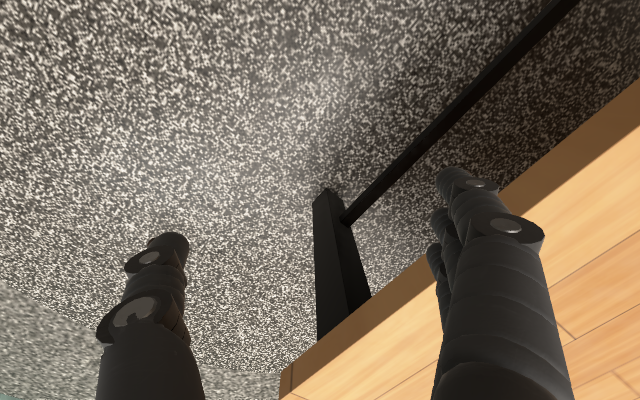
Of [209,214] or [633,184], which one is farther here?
[209,214]

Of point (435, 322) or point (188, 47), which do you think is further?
point (188, 47)

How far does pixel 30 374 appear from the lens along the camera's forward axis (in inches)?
60.00

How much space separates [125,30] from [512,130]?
1.467m

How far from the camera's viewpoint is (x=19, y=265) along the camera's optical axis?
1176 millimetres

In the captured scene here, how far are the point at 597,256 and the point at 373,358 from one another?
12.88 inches

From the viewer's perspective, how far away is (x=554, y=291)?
1.096 feet

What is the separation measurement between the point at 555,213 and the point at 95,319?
195.6 cm

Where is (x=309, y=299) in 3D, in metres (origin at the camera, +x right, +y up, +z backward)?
(-0.058, -0.552, -1.360)

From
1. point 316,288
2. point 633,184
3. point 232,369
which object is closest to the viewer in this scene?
point 633,184

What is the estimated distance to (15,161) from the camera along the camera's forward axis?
38.07 inches

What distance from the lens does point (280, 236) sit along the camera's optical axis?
1.174 metres

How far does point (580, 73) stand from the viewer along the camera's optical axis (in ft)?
3.033

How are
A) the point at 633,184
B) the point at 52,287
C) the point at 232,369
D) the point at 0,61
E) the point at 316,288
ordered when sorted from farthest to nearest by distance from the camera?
the point at 232,369 → the point at 52,287 → the point at 0,61 → the point at 316,288 → the point at 633,184

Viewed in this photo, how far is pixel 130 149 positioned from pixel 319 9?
875 millimetres

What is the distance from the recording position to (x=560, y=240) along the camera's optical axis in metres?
0.297

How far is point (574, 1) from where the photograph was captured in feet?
2.002

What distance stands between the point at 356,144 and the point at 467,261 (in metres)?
0.975

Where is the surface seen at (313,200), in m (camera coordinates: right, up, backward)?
(-0.029, -0.002, -1.100)

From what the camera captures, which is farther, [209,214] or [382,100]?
[209,214]

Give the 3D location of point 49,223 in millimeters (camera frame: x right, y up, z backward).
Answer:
(-1202, -104, -1089)

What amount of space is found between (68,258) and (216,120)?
1024mm

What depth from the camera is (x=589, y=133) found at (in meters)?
0.274
